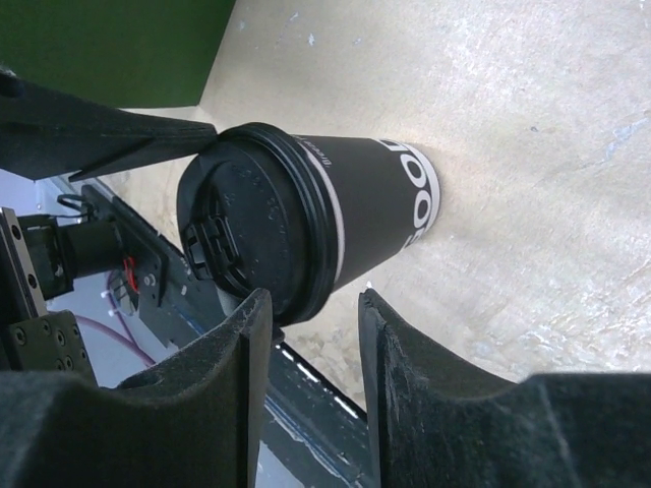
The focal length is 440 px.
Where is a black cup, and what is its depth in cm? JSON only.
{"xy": [303, 207], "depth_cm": 16.2}
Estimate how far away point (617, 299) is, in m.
0.202
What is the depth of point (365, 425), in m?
0.328
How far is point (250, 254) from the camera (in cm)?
17.8
